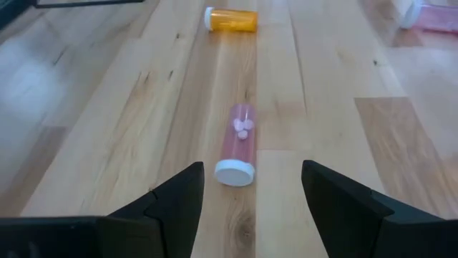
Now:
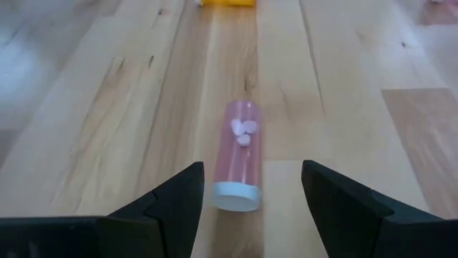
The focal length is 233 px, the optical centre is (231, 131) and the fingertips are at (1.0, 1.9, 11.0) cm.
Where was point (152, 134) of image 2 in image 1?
[171, 131]
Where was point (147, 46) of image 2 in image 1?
[167, 63]
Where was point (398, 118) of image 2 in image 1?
[366, 120]
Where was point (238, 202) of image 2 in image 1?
[237, 178]
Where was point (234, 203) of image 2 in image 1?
[234, 179]
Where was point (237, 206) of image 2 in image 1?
[236, 181]
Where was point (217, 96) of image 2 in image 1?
[222, 102]
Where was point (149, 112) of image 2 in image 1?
[169, 114]
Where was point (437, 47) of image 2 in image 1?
[403, 65]
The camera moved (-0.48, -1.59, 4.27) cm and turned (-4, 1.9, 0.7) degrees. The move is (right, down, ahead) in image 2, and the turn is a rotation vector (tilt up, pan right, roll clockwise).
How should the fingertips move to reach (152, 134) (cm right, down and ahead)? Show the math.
Match in image 1: (171, 131)
Lens distortion: small
With the camera's turn undone = (171, 131) rotated by (4, -1.9, -0.7) degrees = (162, 115)
Disparity in y = 115 - 134 = -19 px
Pixels from centre = 115 - 131 = -16 px
Depth = (focal length * move down - pixels from centre * move ahead) / disparity = (233 * (-1.59) - (-16) * 4.27) / (-19) = (-370.47 - (-68.32)) / (-19) = -302.15 / (-19) = 15.9 cm
Right of the camera = (x - centre x) * depth / focal length = (152 - 231) * 15.9 / 233 = -5.4 cm
Down from the camera = (y - centre y) * depth / focal length = (134 - 131) * 15.9 / 233 = 0.2 cm
Offset = (right, down, depth) - fingertips = (-5.4, 0.2, 15.9) - (1.0, 1.9, 11.0) = (-6.4, -1.7, 4.9) cm
Between the fingers? no
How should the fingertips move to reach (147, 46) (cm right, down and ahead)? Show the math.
Match in image 1: (167, 63)
Lens distortion: small
With the camera's turn undone = (167, 63) rotated by (4, -1.9, -0.7) degrees = (156, 45)
Disparity in x = 156 - 147 = 9 px, too small to triangulate
Estimated depth: about 21.6 cm
Right of the camera: about -7.9 cm
Down from the camera: about -8.0 cm
Offset = (right, down, depth) - fingertips = (-7.9, -8.0, 21.6) - (1.0, 1.9, 11.0) = (-8.9, -9.9, 10.6) cm
Between the fingers? no
